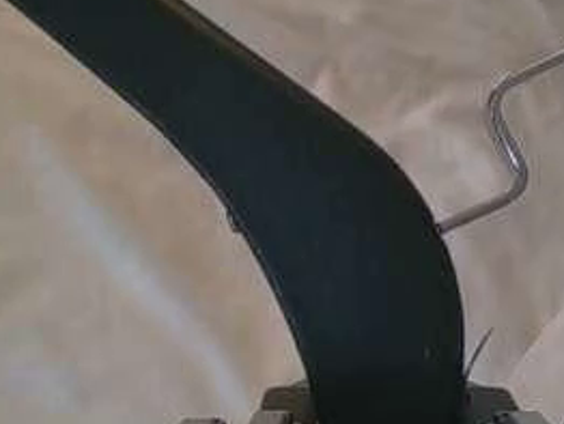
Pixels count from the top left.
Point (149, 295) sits 19.2in from the camera.
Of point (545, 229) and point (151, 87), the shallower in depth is point (151, 87).
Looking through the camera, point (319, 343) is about 6.9in away.
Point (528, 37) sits 46.4in from the camera.
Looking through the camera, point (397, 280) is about 6.7in away.
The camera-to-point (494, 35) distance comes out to 43.3in.
